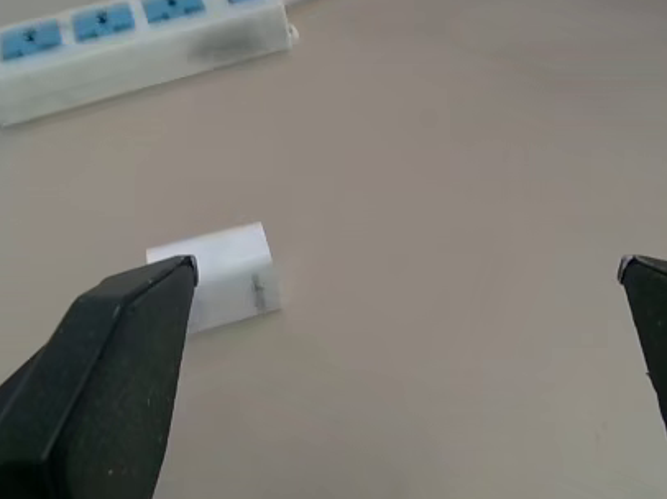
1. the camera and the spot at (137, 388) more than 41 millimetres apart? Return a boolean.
True
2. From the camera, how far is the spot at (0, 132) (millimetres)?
Approximately 330 millimetres
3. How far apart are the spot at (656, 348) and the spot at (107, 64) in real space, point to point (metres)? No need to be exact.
Approximately 0.32 metres
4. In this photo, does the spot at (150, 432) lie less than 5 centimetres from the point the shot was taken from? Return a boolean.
False
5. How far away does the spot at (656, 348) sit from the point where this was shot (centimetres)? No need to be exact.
Approximately 9 centimetres
